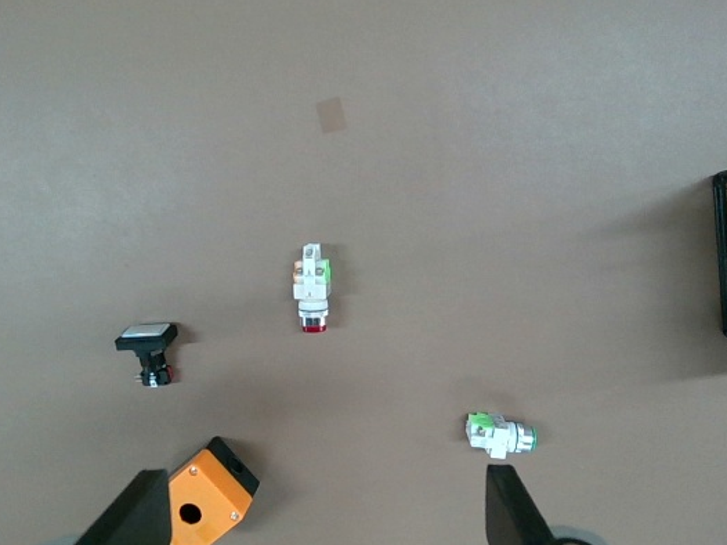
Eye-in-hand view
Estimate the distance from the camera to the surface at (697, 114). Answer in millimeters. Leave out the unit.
483
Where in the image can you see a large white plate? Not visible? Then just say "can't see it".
can't see it
